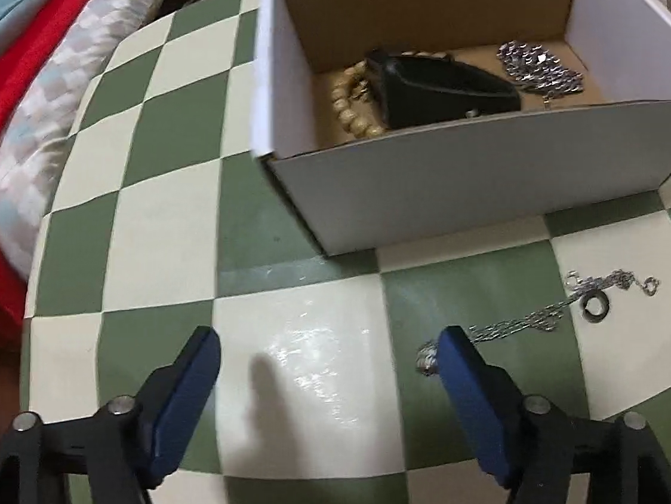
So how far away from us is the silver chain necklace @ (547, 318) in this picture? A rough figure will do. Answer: Around 13 cm
